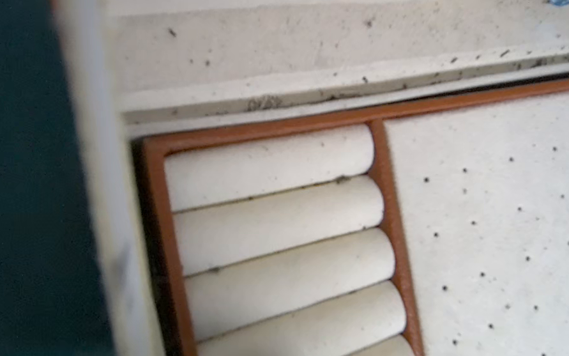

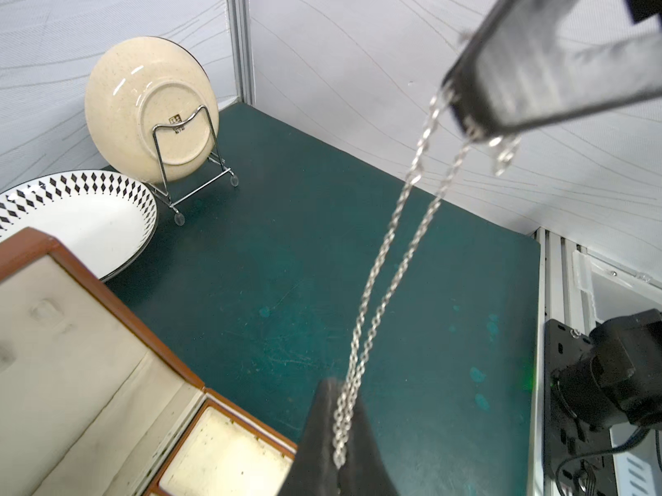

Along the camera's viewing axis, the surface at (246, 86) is 663 millimeters out.
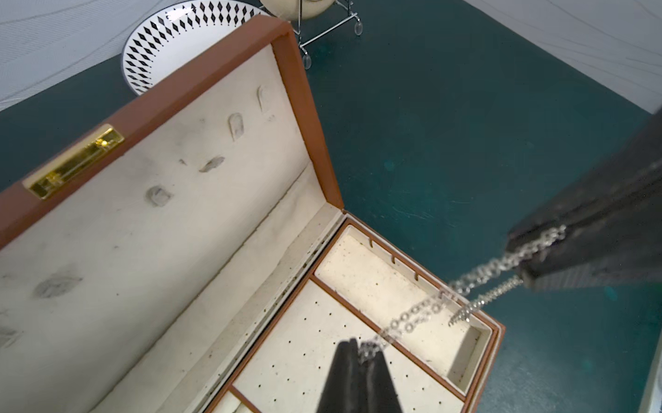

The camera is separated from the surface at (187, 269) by 204 millimeters.
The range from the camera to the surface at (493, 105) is 439 millimeters.
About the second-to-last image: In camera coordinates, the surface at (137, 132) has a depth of 339 millimeters.
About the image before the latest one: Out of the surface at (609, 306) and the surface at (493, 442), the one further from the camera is the surface at (609, 306).
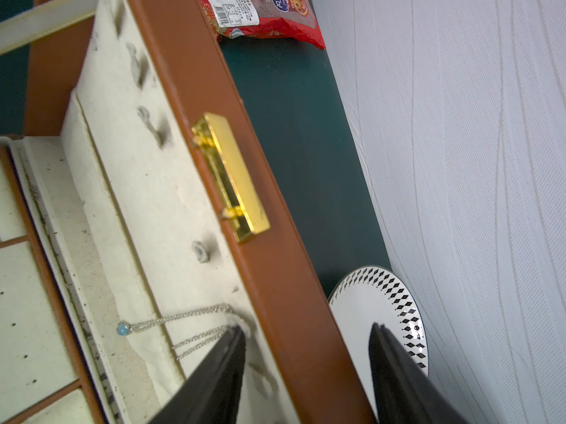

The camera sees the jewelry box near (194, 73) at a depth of 75 millimeters.
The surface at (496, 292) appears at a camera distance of 317 millimeters.
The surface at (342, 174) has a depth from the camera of 443 millimeters.
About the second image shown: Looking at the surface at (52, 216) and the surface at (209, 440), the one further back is the surface at (52, 216).
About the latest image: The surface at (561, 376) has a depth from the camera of 272 millimeters.
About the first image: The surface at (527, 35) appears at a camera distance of 137 millimeters.
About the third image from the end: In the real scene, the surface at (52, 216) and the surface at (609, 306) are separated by 857 millimeters, point to point.
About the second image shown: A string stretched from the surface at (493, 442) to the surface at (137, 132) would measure 533 millimeters.
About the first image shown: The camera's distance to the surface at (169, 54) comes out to 96 millimeters.
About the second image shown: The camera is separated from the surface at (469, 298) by 419 millimeters.
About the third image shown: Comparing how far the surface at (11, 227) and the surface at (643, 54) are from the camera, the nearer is the surface at (11, 227).
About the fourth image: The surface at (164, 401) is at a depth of 175 millimeters.
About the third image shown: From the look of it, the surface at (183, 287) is 208 millimeters from the camera.
